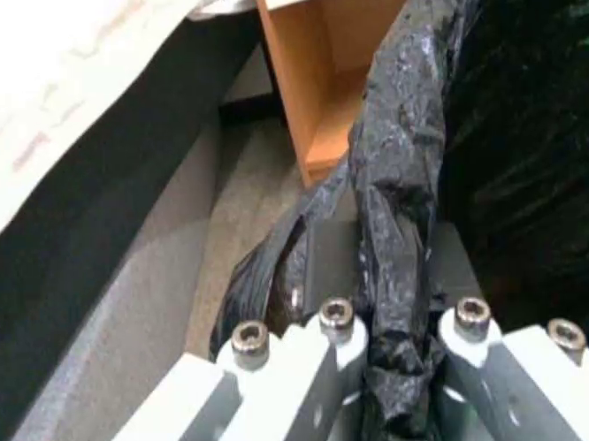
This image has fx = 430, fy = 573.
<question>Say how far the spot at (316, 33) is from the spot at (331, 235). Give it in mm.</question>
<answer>826 mm</answer>
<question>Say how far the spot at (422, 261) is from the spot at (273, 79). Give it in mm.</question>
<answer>981 mm</answer>
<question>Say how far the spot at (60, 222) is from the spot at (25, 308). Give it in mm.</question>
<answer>64 mm</answer>
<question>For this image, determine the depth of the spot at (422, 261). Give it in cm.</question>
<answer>10 cm</answer>
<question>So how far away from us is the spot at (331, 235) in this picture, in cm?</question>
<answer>12 cm</answer>
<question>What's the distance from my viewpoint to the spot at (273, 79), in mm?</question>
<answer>1041 mm</answer>
